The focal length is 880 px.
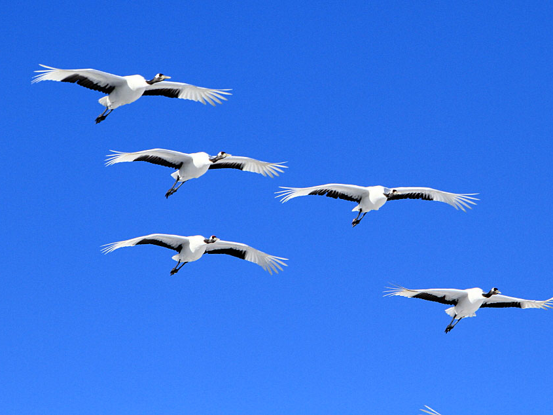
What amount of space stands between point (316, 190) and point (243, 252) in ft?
14.7

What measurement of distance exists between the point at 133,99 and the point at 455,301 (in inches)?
639

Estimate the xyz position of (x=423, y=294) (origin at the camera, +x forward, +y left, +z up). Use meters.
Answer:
(37.06, -6.20, -3.67)

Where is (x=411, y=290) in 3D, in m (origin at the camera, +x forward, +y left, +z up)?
(35.63, -5.51, -3.39)

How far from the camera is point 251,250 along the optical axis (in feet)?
128

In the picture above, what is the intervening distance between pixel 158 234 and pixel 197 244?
210 centimetres

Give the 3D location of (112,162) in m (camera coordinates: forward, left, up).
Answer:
(36.11, 6.72, 1.87)

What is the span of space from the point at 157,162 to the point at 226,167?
130 inches

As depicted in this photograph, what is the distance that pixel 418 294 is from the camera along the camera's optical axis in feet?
121

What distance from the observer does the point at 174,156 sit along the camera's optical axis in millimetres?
37049

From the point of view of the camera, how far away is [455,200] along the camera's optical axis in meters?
41.4

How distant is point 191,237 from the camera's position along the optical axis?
37166 millimetres

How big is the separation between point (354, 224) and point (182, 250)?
7928 millimetres

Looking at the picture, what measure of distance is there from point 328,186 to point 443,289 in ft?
21.5

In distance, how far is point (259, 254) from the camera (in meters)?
39.0

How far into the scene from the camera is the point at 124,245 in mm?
34911

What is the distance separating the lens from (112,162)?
118ft

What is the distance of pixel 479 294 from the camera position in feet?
123
